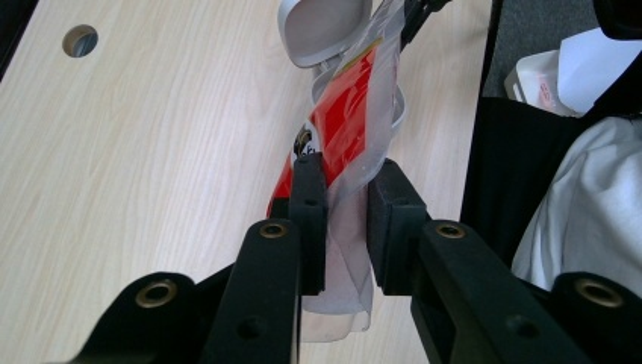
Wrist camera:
Please give distance of pixel (444, 346) from pixel (333, 47). [cm] No need to be exact.
26 cm.
What distance is pixel (333, 47) from the camera at, in cm? No need to be exact.
29 cm.
Which one is more distant from the lens: pixel (385, 338) or pixel (444, 346)?
Pixel (385, 338).
Work out how far pixel (385, 338) is from pixel (576, 228). [cm] No need to be exact.
23 cm.
Judging by depth only, is pixel (479, 117) nearer to the viewer than pixel (259, 129)?
No.
